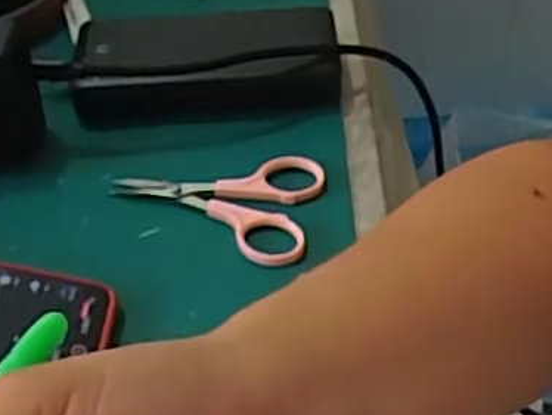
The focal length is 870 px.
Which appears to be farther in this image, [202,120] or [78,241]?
[202,120]

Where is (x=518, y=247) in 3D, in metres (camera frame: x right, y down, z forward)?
(0.089, 0.015, 0.319)

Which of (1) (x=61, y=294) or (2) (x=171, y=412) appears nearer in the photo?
(2) (x=171, y=412)

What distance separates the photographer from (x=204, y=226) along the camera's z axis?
0.45m

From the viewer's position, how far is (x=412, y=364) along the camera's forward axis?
0.26 meters

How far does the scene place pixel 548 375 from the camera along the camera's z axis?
333 mm

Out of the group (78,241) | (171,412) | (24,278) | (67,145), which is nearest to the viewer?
(171,412)

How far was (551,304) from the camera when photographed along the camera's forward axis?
12.91 inches

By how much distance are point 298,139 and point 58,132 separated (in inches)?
5.62

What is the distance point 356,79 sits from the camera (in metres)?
0.52

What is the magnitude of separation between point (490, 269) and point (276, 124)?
220 mm

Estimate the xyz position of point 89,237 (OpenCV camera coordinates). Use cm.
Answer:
(-9.5, 1.5, 44.5)

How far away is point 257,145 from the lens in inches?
19.16

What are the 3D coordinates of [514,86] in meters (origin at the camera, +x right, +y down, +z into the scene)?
(0.342, -0.173, 1.259)

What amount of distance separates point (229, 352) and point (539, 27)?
106.7cm

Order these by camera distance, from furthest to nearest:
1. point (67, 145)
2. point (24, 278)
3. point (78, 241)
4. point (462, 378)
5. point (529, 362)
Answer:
point (67, 145), point (78, 241), point (24, 278), point (529, 362), point (462, 378)

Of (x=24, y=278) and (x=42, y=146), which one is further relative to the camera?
(x=42, y=146)

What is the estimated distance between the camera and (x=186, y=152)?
19.25 inches

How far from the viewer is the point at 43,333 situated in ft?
0.71

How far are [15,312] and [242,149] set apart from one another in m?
0.16

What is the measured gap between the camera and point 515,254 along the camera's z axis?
1.039 ft

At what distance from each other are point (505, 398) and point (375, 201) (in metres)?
0.16

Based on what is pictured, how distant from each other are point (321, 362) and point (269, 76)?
0.29 m
